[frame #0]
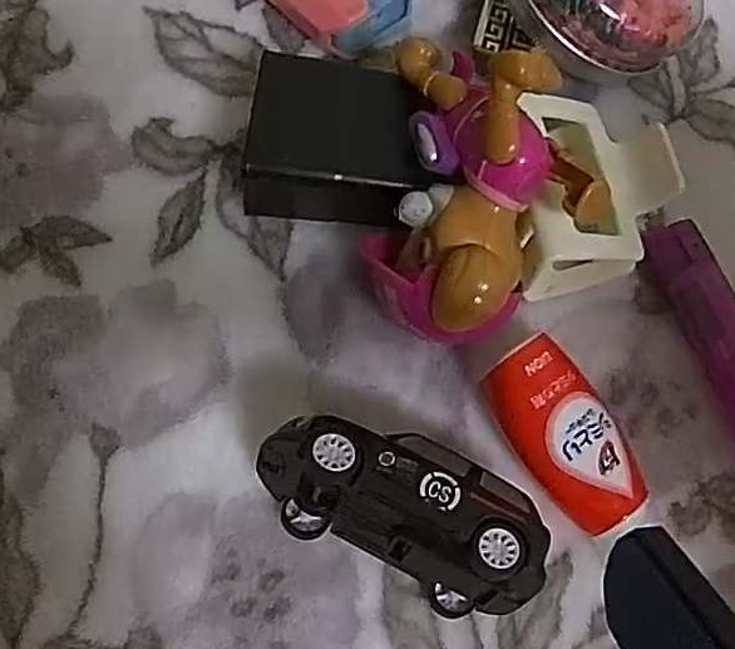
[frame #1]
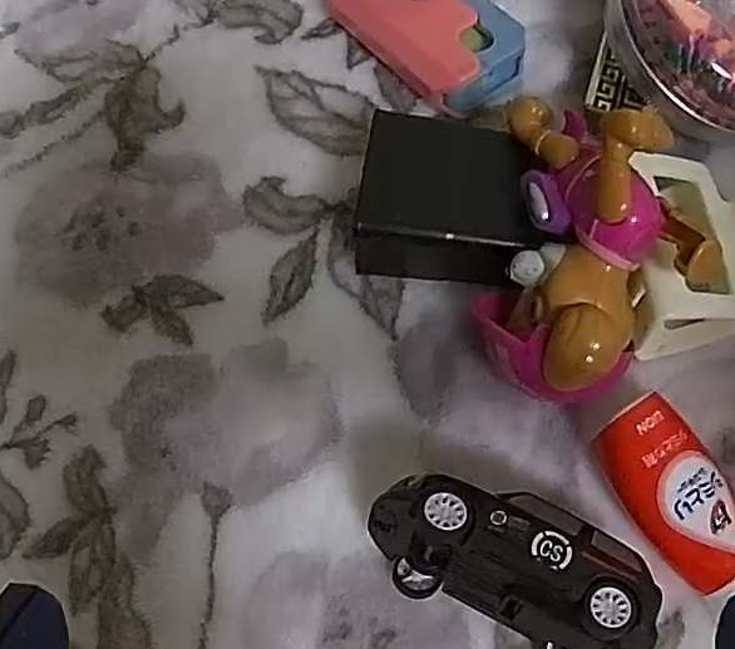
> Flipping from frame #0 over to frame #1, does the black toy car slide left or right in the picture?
right
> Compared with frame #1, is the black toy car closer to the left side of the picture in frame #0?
yes
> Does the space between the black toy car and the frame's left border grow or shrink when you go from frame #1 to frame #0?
shrink
